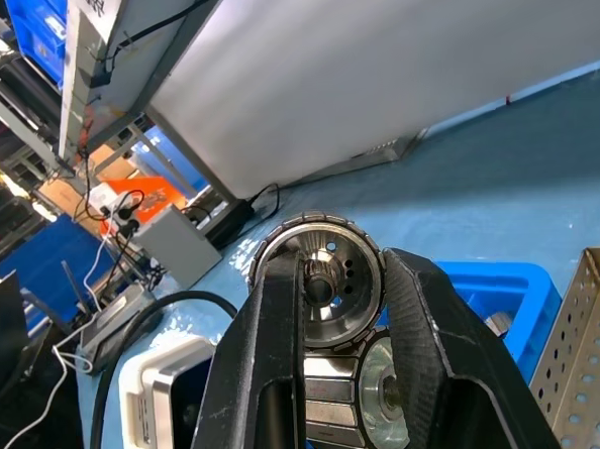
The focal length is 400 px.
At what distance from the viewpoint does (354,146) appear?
79.8cm

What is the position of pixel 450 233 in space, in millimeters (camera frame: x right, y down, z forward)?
(172, 11, 453)

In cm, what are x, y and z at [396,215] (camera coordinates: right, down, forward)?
(13.8, -1.2, 56.6)

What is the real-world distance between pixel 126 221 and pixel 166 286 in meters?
0.193

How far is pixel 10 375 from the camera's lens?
885 mm

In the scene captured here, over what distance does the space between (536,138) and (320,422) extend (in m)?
0.503

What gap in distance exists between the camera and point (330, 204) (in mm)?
768

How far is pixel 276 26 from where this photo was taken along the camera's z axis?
695 mm

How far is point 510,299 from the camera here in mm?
281

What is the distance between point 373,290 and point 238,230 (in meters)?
0.936

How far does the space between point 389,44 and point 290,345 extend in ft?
2.081

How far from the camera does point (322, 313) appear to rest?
10.6 centimetres

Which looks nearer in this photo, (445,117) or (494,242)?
(494,242)

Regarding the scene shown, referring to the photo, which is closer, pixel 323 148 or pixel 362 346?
pixel 362 346

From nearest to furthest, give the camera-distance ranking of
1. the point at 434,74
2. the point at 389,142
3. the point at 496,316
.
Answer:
the point at 496,316 < the point at 434,74 < the point at 389,142

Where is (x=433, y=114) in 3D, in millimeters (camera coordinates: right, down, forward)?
(223, -182, 657)

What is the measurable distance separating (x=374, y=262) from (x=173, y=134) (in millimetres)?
1114

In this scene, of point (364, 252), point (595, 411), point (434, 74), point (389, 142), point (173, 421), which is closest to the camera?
point (364, 252)

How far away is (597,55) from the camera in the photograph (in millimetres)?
478

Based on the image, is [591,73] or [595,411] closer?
[595,411]

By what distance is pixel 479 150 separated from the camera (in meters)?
0.559

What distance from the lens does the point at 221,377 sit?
0.064 meters

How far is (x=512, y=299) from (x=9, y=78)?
1.020 m
